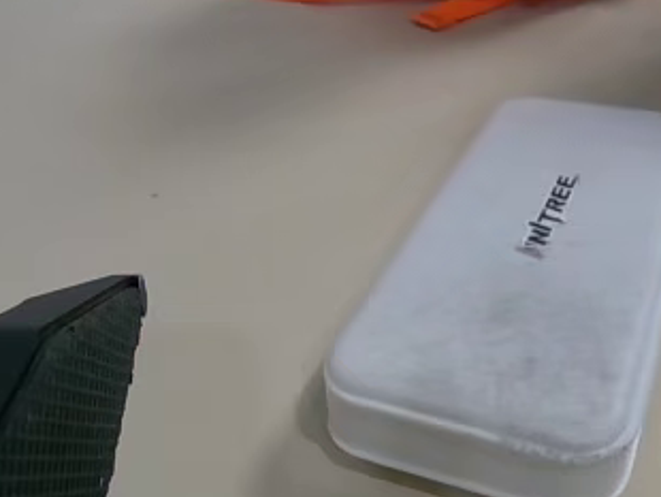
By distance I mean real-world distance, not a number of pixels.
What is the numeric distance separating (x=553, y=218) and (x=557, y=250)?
0.058 ft

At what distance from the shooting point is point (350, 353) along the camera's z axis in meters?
0.20

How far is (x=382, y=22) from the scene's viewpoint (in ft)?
1.52

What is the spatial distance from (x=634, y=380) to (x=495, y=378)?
3.1cm

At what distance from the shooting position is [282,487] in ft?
0.66

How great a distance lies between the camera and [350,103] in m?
0.38

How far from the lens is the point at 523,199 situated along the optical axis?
0.26 meters

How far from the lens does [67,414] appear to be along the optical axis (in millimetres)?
78

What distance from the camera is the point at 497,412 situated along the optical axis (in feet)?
0.60

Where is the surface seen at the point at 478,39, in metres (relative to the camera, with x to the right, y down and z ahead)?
(0.076, -0.108, 0.431)

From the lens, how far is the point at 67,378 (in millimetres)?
78

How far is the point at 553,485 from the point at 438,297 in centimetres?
5.8

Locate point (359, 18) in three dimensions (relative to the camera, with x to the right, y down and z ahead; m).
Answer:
(0.016, -0.128, 0.468)

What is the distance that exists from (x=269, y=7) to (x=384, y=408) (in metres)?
0.36

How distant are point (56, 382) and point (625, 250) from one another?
18.6 cm

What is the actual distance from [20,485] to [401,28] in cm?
41.2

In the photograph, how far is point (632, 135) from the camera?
0.28 metres

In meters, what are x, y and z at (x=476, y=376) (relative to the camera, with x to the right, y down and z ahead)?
(0.034, 0.029, 0.192)
